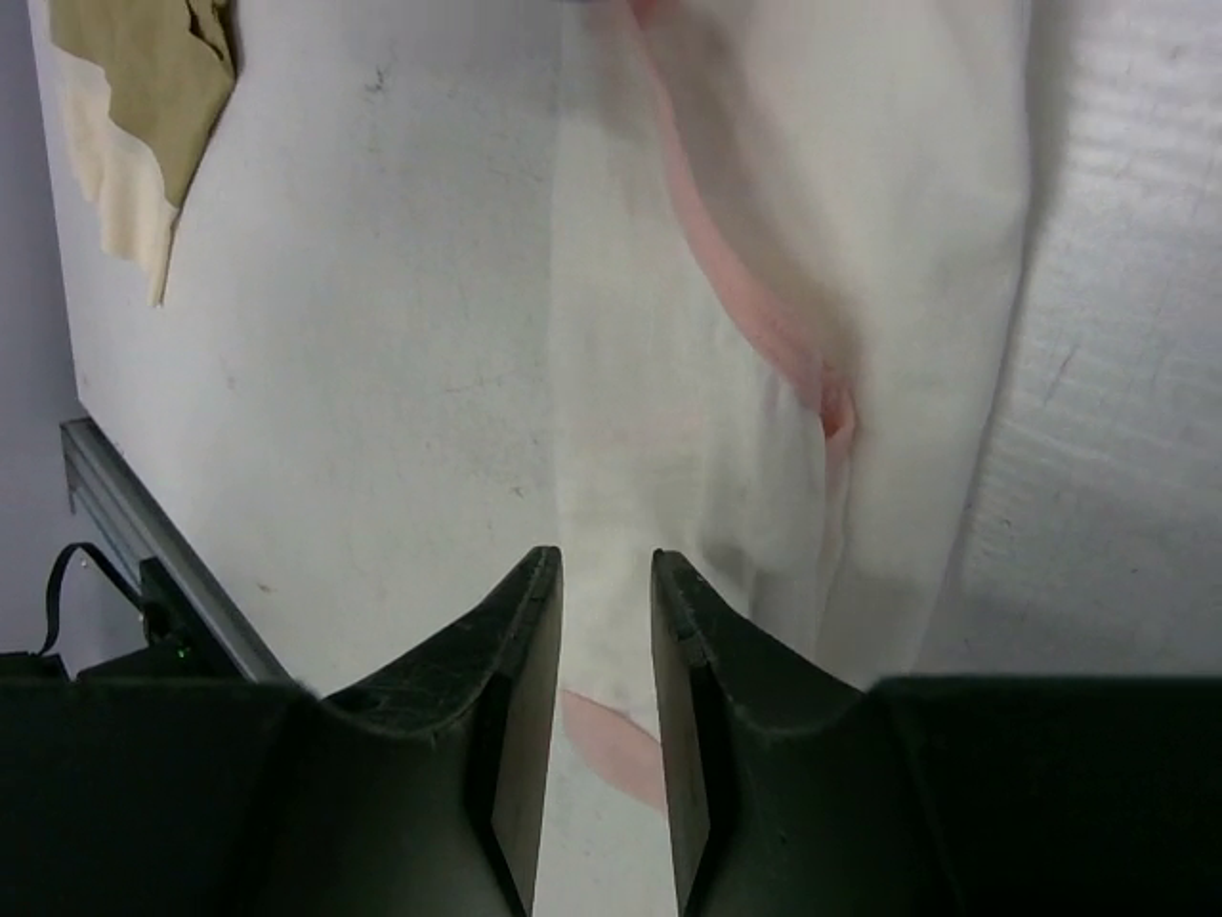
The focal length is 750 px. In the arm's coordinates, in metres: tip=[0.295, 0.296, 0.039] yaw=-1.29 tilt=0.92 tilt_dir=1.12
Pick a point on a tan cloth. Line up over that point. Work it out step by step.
Tan cloth: pixel (146, 65)
Going straight down, the gripper lands at: (688, 510)
Error right in the image: about -0.322 m
Error up in the image: about 0.130 m
Image right, in the arm's axes = (cos(yaw), sin(yaw)) = (cos(-1.29), sin(-1.29)) = (0.277, -0.961)
Image up, in the arm's axes = (-sin(yaw), cos(yaw)) = (0.961, 0.277)
Move = error right * image right + error up * image up = -0.322 * (0.277, -0.961) + 0.130 * (0.961, 0.277) = (0.036, 0.345) m
New position = tip + move = (0.295, 0.296) + (0.036, 0.345) = (0.331, 0.641) m
Length of the move = sqrt(0.036^2 + 0.345^2) = 0.347 m
Lined up before the move (within 0.02 m)? 0.347 >= 0.02, so no
